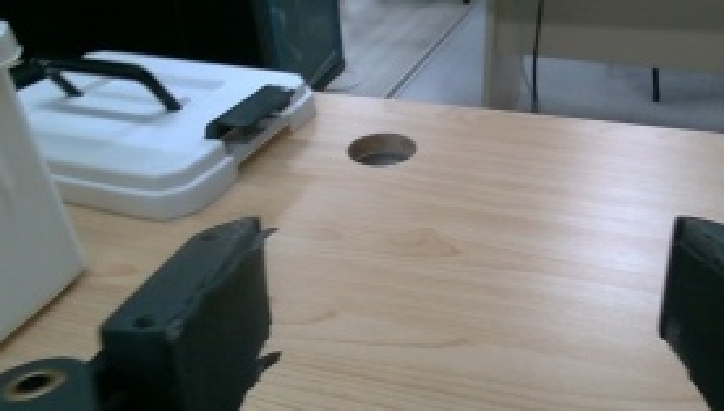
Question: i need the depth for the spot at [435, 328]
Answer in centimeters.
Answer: 26.0 centimeters.

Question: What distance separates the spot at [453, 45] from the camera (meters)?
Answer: 2.457 meters.

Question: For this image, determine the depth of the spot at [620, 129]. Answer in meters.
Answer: 0.409 meters.

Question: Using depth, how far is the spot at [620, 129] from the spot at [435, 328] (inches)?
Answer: 9.7 inches.

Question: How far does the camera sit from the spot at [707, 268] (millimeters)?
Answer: 79 millimeters.

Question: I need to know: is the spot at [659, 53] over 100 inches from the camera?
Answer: No.

